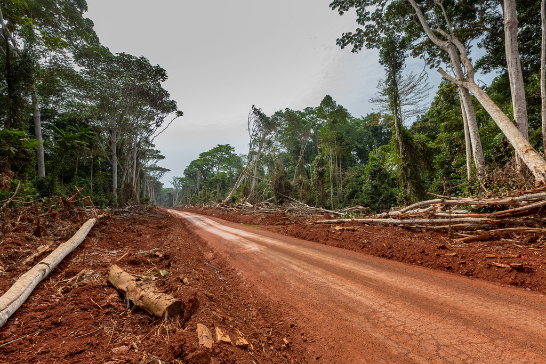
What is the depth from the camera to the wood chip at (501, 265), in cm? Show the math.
Edges: (491, 263), (510, 267)
True size across the view ≈ 30.6 cm
Size in pixels = √((510 − 491)² + (267 − 263)²) = 19 px
Focal length ≈ 210 px
Distance = focal length × true size ÷ size in pixels = 210 × 30.6 ÷ 19 = 338.2 cm
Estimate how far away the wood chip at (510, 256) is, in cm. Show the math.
Edges: (500, 256), (521, 256)
True size across the view ≈ 36.5 cm
Size in pixels = 521 − 500 = 21 px
Distance = focal length × true size ÷ size in pixels = 210 × 36.5 ÷ 21 = 365.0 cm
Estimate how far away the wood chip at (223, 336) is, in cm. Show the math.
Edges: (215, 330), (232, 344)
True size across the view ≈ 21.4 cm
Size in pixels = √((232 − 215)² + (344 − 330)²) = 22 px
Distance = focal length × true size ÷ size in pixels = 210 × 21.4 ÷ 22 = 204.3 cm
